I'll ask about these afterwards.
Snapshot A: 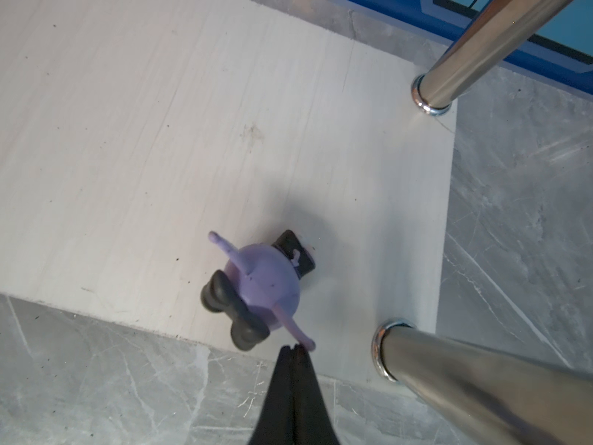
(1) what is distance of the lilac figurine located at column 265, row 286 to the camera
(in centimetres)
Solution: 9.8
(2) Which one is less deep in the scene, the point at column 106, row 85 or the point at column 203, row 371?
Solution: point at column 106, row 85
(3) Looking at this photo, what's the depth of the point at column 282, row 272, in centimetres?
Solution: 10.4
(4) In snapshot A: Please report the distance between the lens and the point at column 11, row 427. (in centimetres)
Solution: 15.6
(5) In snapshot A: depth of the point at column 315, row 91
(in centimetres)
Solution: 15.9
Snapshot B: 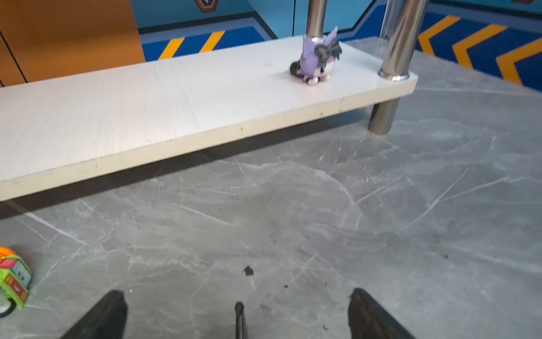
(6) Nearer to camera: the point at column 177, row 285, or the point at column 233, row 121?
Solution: point at column 177, row 285
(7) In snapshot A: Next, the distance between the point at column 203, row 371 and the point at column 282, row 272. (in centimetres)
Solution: 12.6
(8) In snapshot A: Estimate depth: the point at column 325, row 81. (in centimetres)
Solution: 16.2
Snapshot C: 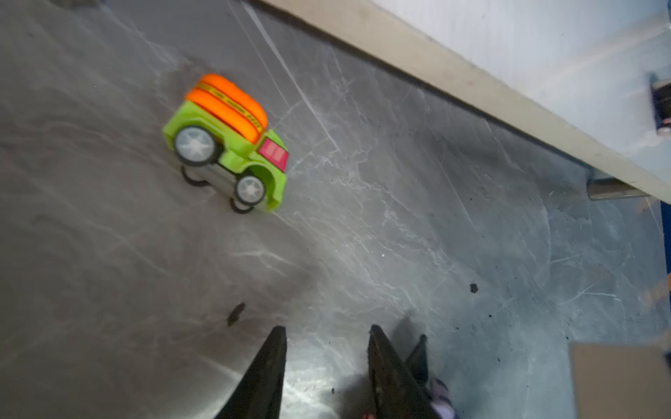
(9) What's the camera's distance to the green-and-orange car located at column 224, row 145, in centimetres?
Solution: 8.6
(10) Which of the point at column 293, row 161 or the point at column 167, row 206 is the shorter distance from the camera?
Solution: point at column 167, row 206
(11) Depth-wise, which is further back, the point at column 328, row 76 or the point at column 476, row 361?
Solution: point at column 476, row 361
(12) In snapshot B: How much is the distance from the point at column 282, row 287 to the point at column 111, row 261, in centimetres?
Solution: 13.6
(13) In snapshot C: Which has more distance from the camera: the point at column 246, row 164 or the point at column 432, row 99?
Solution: point at column 432, row 99
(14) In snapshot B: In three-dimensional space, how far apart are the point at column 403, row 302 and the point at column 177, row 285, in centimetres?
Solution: 15.6
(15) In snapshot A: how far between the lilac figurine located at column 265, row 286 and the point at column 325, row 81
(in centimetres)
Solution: 13.1
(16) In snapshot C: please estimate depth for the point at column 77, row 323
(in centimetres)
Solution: 8.5
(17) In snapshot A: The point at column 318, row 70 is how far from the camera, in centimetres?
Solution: 16.3
